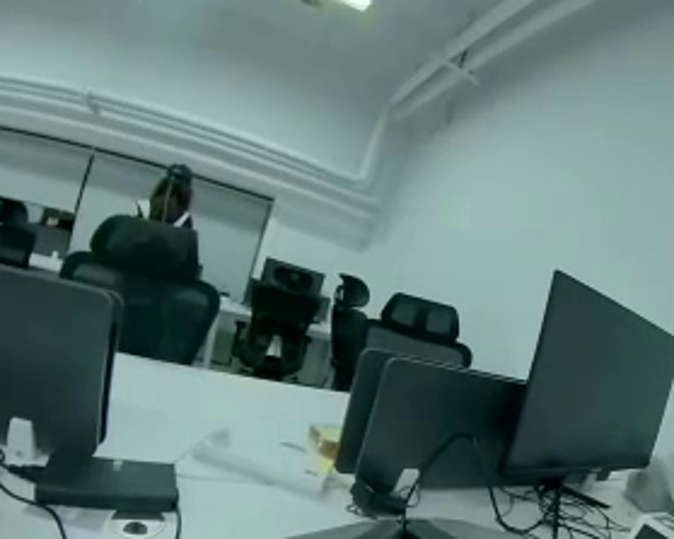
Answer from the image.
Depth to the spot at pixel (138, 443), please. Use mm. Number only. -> 561
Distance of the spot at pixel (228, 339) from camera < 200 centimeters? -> nope
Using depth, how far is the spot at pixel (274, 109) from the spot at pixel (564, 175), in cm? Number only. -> 258.4
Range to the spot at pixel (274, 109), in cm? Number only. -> 333.5
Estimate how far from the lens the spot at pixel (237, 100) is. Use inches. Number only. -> 128.1
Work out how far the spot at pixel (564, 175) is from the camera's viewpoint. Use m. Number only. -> 1.625
